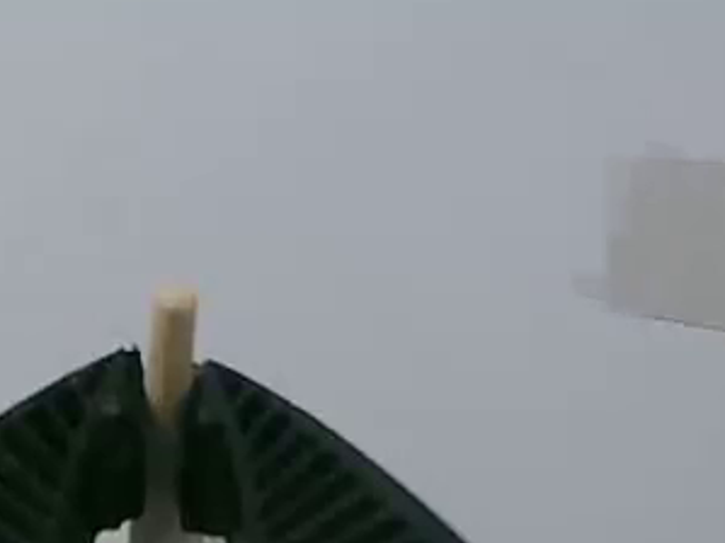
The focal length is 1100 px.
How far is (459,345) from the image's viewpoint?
1.357 feet

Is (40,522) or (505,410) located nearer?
(40,522)

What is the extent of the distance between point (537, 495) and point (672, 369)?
6.5 centimetres

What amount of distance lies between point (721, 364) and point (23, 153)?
0.867 feet

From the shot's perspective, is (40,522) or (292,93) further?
(292,93)

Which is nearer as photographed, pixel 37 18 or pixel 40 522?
pixel 40 522

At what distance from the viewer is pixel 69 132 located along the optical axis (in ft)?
1.37

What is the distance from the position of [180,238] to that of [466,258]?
0.350ft

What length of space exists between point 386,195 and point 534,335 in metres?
0.07

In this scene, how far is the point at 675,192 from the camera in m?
0.40

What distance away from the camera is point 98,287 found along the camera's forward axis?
1.390 feet

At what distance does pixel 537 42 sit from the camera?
394 mm

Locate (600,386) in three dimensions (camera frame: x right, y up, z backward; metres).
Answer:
(0.082, -0.039, -0.409)

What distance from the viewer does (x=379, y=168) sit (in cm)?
40.7

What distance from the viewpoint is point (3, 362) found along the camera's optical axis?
433mm

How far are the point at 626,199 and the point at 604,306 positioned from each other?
0.125 feet

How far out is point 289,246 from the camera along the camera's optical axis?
0.41m

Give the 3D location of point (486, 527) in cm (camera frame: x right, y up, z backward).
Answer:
(4.3, -9.1, -42.1)

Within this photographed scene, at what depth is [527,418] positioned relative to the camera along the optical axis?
0.41m

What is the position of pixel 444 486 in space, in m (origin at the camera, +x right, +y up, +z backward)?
(0.029, -0.077, -0.421)

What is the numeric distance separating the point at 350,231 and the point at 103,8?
128 mm
